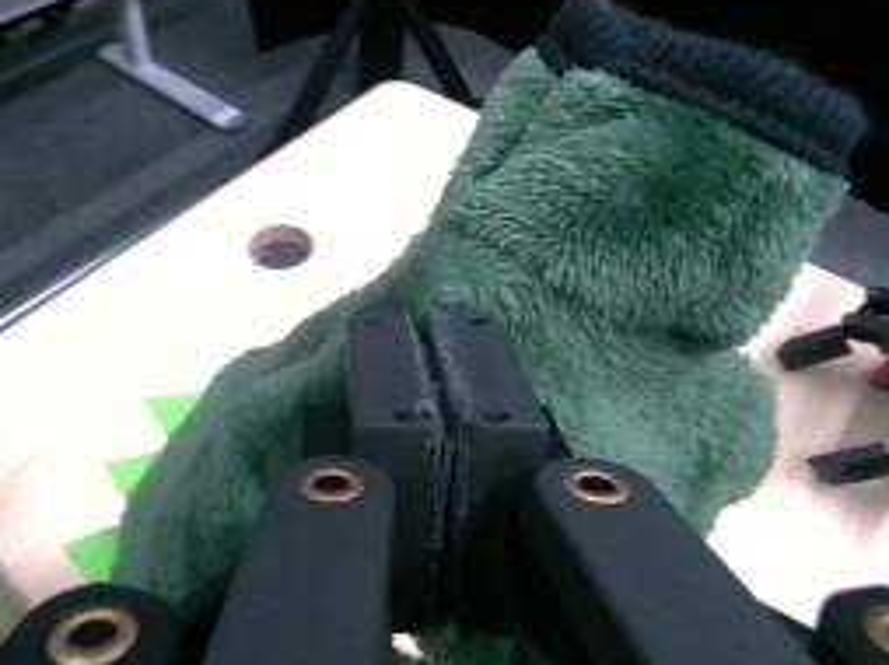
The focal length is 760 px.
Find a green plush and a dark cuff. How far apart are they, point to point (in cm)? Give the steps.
Green plush: at (645, 190), depth ≈ 12.8 cm
Dark cuff: at (722, 78), depth ≈ 12.4 cm
Gap in the image plane ≈ 2.1 cm
Depth gap = 12.8 - 12.4 = 0.4 cm
Total distance = √(gap in the image plane² + depth gap²) = √(2.1² + 0.4²) = 2.1 cm
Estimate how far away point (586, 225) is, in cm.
12.6
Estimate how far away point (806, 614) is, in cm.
40.1
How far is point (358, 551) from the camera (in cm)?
6.3
